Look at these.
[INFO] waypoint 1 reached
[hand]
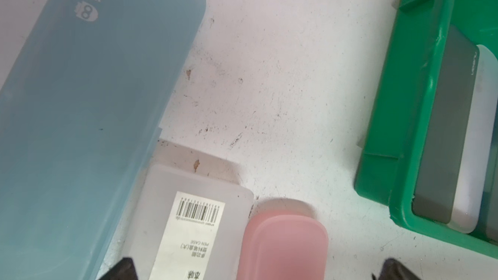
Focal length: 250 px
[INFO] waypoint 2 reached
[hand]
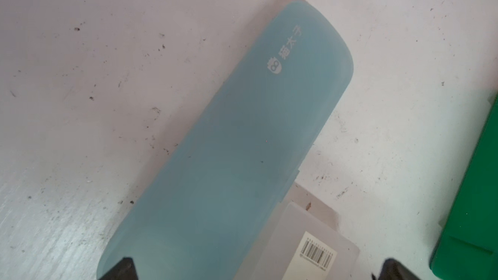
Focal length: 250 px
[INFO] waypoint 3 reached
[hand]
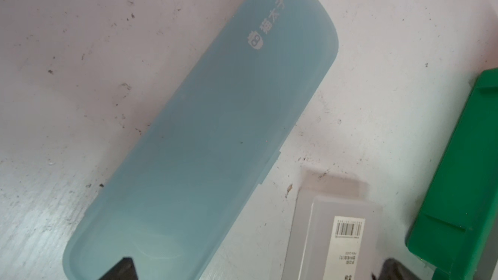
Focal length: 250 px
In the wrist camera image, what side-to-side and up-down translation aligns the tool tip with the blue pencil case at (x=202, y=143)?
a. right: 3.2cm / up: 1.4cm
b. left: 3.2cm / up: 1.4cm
b. left: 3.2cm / up: 1.4cm
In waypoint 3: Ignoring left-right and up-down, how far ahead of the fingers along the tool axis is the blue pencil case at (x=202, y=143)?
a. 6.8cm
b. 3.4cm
a. 6.8cm
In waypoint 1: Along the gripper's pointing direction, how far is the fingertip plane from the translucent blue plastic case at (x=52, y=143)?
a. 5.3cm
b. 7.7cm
a. 5.3cm
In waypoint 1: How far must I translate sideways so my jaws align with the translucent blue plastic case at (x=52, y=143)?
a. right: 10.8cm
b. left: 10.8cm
b. left: 10.8cm
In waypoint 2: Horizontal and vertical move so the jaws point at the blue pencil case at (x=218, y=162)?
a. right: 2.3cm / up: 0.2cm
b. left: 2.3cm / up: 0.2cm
b. left: 2.3cm / up: 0.2cm
